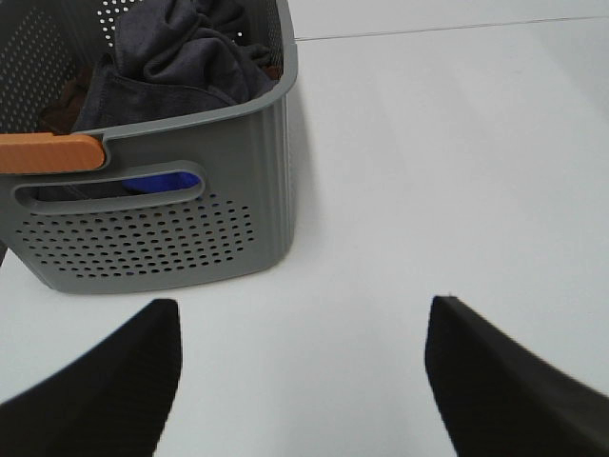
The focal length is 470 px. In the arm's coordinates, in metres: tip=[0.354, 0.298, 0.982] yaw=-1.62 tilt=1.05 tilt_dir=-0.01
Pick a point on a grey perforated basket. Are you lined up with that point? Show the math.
Grey perforated basket: at (153, 239)
Going straight down, the gripper lands: below the picture
Gap right in the picture: about -0.119 m
Gap up in the picture: about 0.157 m
Picture right, in the arm's axes = (cos(yaw), sin(yaw)) = (cos(-1.62), sin(-1.62)) = (-0.049, -0.999)
Picture up, in the arm's axes = (-sin(yaw), cos(yaw)) = (0.999, -0.049)
Move = gap right * picture right + gap up * picture up = -0.119 * (-0.049, -0.999) + 0.157 * (0.999, -0.049) = (0.163, 0.111) m
Target = tip + move = (0.354, 0.298) + (0.163, 0.111) = (0.517, 0.409) m
Length of the move = sqrt(0.163^2 + 0.111^2) = 0.197 m
Lined up (within 0.02 m)? 0.197 >= 0.02, so no
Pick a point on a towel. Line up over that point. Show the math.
Towel: at (182, 57)
Going straight down, the gripper lands: below the picture
Gap right in the picture: about -0.127 m
Gap up in the picture: about 0.370 m
Picture right, in the arm's axes = (cos(yaw), sin(yaw)) = (cos(-1.62), sin(-1.62)) = (-0.049, -0.999)
Picture up, in the arm's axes = (-sin(yaw), cos(yaw)) = (0.999, -0.049)
Move = gap right * picture right + gap up * picture up = -0.127 * (-0.049, -0.999) + 0.370 * (0.999, -0.049) = (0.376, 0.109) m
Target = tip + move = (0.354, 0.298) + (0.376, 0.109) = (0.730, 0.407) m
Length of the move = sqrt(0.376^2 + 0.109^2) = 0.391 m
Lined up before the move (within 0.02 m)? 0.391 >= 0.02, so no
